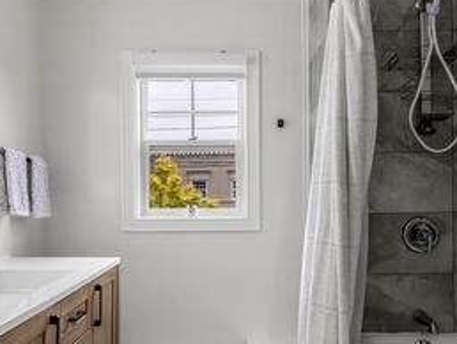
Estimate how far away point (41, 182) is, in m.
2.40
